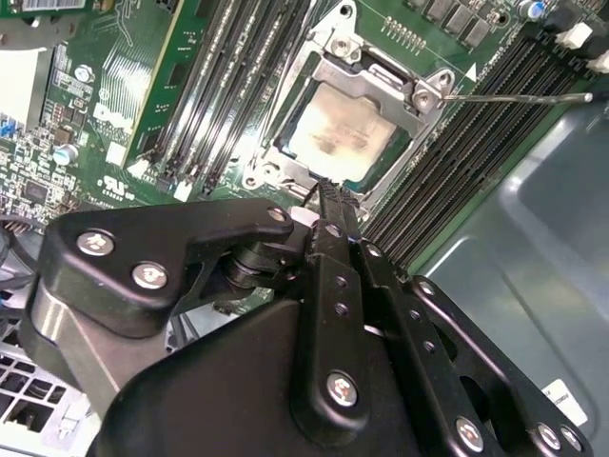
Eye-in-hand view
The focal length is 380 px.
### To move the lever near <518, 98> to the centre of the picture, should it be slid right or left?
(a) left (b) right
(a) left

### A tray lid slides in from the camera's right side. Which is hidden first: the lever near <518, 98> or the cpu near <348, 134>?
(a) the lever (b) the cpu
(a) the lever

